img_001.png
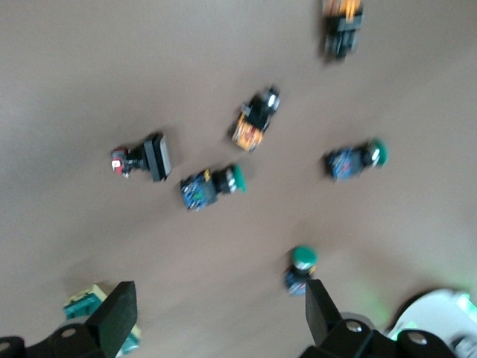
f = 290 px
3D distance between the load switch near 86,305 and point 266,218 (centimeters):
27.3
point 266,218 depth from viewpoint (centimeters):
42.3
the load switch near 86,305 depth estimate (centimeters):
38.3
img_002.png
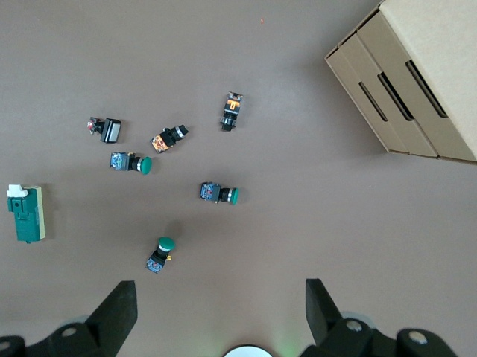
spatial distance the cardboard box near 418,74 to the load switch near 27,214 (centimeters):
75.4
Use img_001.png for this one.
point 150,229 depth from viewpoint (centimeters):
38.6
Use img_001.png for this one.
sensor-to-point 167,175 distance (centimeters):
33.3
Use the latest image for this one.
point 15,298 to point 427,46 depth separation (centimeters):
34.8
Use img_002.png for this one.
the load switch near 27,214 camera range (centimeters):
61.3
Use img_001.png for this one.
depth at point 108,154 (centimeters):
33.4
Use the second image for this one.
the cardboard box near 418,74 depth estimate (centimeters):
35.8
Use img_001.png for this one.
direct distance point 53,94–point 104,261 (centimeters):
22.1
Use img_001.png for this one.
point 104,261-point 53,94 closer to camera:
point 53,94
